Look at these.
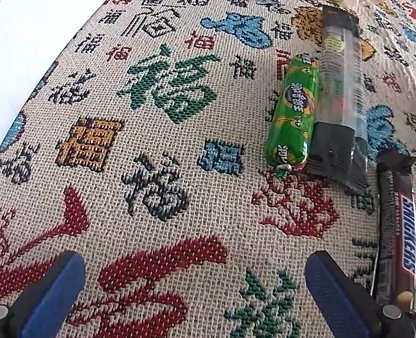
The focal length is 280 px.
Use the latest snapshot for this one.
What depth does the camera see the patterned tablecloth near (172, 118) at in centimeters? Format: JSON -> {"estimate_cm": 16}
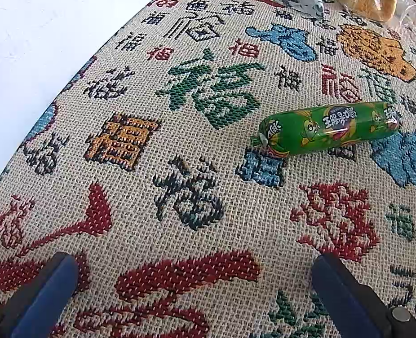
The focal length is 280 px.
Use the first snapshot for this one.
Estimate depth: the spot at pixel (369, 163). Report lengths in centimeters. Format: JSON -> {"estimate_cm": 16}
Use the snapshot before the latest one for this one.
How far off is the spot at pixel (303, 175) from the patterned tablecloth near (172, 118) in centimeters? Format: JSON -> {"estimate_cm": 8}
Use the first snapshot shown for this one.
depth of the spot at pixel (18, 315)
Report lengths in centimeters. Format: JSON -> {"estimate_cm": 6}
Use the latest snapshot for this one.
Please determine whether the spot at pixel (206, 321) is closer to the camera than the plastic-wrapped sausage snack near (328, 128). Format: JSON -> {"estimate": true}
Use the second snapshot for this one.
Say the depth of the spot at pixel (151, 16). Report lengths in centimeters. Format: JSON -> {"estimate_cm": 22}
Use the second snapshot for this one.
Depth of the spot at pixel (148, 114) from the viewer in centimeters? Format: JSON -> {"estimate_cm": 15}
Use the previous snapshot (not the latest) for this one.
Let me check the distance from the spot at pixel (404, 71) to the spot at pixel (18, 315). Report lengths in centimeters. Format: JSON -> {"estimate_cm": 33}
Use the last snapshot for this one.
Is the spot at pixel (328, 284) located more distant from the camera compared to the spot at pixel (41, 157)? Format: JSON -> {"estimate": false}
